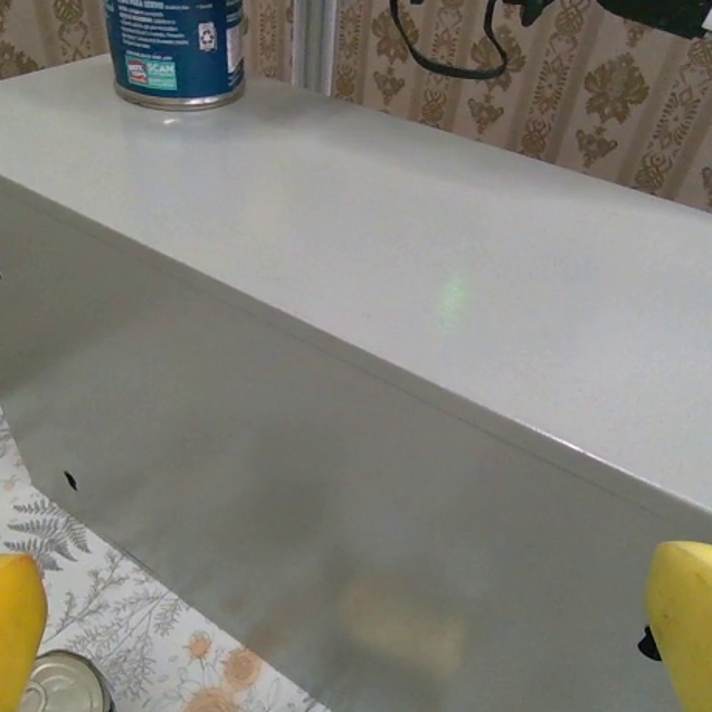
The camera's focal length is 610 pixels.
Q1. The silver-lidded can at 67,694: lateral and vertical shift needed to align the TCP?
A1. Left by 15.6 centimetres / down by 25.5 centimetres

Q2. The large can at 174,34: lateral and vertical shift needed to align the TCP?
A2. Left by 9.3 centimetres / up by 8.8 centimetres

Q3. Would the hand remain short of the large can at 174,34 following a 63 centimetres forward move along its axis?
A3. No

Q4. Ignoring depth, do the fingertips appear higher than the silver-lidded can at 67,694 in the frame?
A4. Yes

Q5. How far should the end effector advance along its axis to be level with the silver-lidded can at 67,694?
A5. About 15.7 centimetres

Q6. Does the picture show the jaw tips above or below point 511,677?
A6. Above

